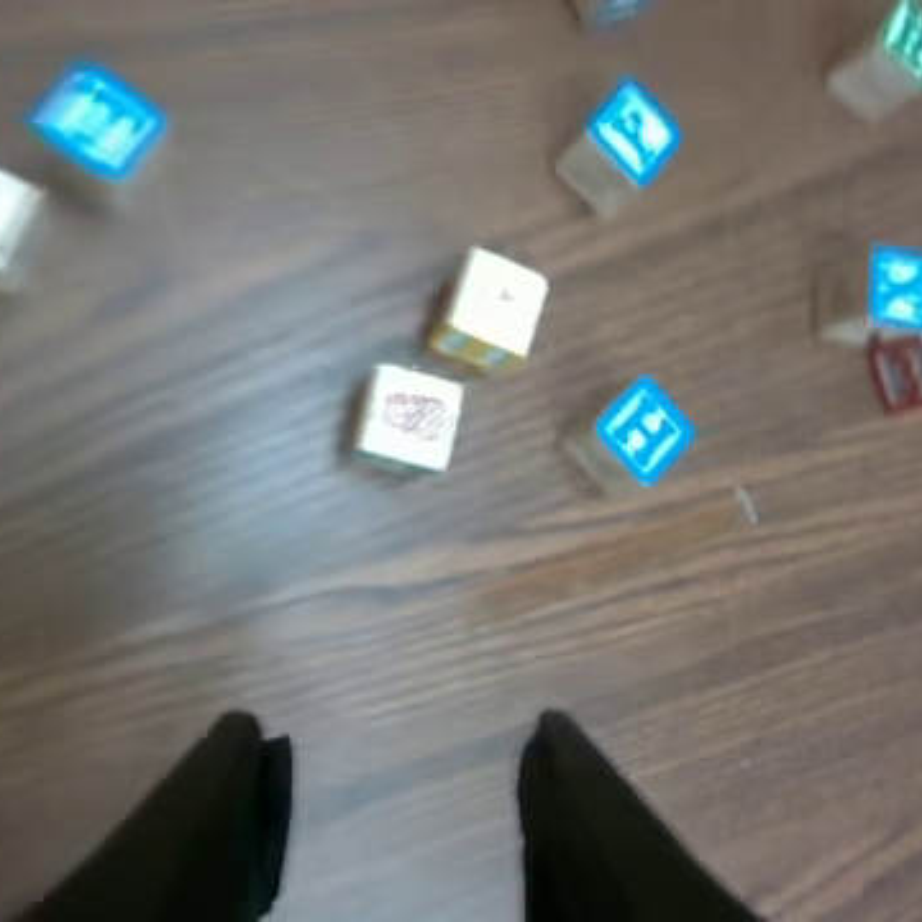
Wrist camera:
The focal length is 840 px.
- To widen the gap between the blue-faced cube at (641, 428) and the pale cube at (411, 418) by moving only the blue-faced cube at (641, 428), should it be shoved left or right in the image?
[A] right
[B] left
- A
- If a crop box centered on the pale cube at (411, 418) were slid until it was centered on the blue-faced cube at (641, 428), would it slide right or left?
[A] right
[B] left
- A
